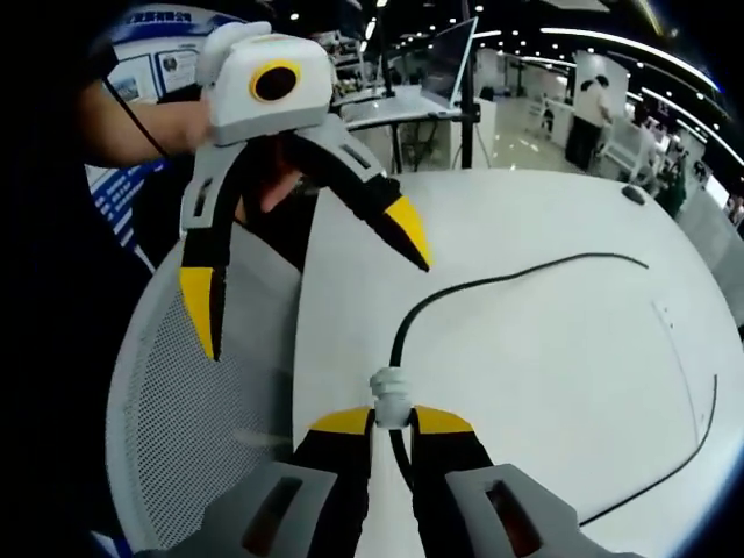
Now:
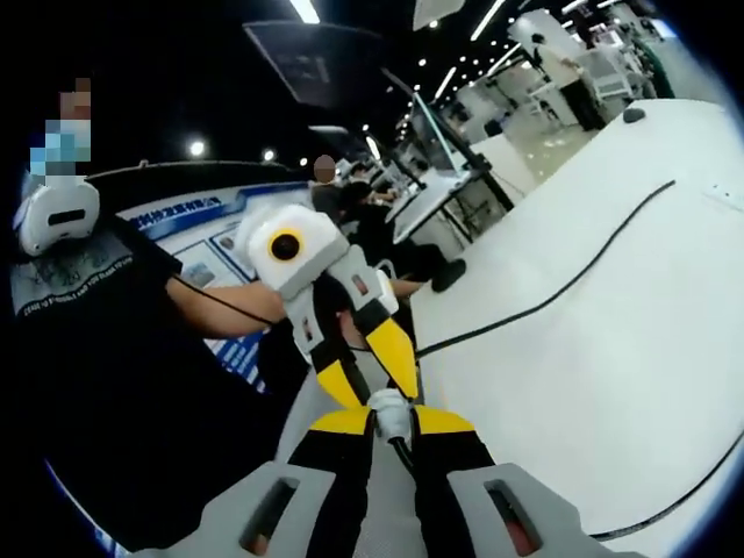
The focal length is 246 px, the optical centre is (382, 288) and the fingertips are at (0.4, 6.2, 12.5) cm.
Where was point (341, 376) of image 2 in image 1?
[205, 291]
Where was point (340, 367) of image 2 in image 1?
[209, 279]
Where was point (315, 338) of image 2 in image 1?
[203, 217]
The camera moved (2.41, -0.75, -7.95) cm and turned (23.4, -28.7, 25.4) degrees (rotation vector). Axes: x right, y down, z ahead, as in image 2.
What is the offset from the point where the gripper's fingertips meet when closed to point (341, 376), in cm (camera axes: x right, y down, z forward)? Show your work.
Same point in image 1: (205, 291)
Lens distortion: large, but it has little effect on this depth
Corrected for the turn = (205, 291) rotated by (-23.4, 28.7, -25.4) degrees = (376, 434)
Disparity in y = 434 - 376 = 58 px
Pixels from centre = 434 - 288 = 146 px
Depth = (focal length · move down - pixels from centre · move ahead) / disparity = (246 · (-0.75) - 146 · (-7.95)) / 58 = (-184.5 - (-1160.7)) / 58 = 976.2 / 58 = 16.8 cm
Right of the camera ≈ -3.0 cm
Down from the camera ≈ 6.3 cm
From the fingertips = (right, down, depth) - fingertips = (-3.0, 6.3, 16.8) - (0.4, 6.2, 12.5) = (-3.4, 0.1, 4.3) cm
Between the fingers? no
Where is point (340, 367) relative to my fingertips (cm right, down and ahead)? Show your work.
Same point in image 1: (209, 279)
Lens distortion: large, but it has little effect on this depth
Corrected for the turn = (209, 279) rotated by (-23.4, 28.7, -25.4) degrees = (376, 421)
Disparity in y = 421 - 367 = 54 px
Pixels from centre = 421 - 288 = 133 px
Depth = (focal length · move down - pixels from centre · move ahead) / disparity = (246 · (-0.75) - 133 · (-7.95)) / 54 = (-184.5 - (-1057.35)) / 54 = 872.85 / 54 = 16.2 cm
Right of the camera ≈ -2.9 cm
Down from the camera ≈ 5.5 cm
From the fingertips = (right, down, depth) - fingertips = (-2.9, 5.5, 16.2) - (0.4, 6.2, 12.5) = (-3.3, -0.7, 3.7) cm
Between the fingers? no
